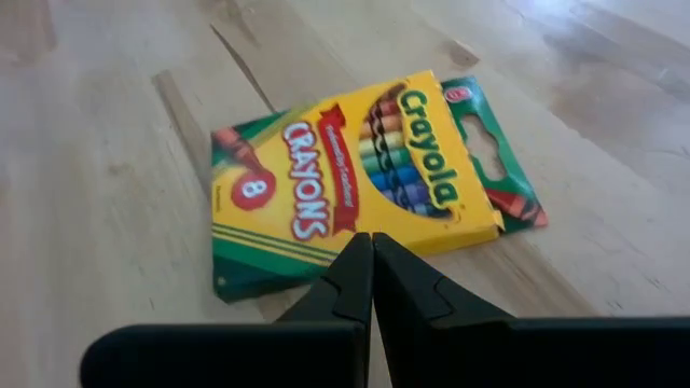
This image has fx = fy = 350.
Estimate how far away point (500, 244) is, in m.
0.116
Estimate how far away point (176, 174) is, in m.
0.158
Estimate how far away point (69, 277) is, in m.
0.144
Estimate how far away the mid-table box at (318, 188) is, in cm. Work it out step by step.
True size ≈ 11.4 cm
Edges: (211, 214), (508, 143)
Size in pixels = √((508 - 211)² + (214 - 143)²) = 305 px
Depth = focal length · true size / size in pixels = 350 · 11.4 / 305 = 13.1 cm
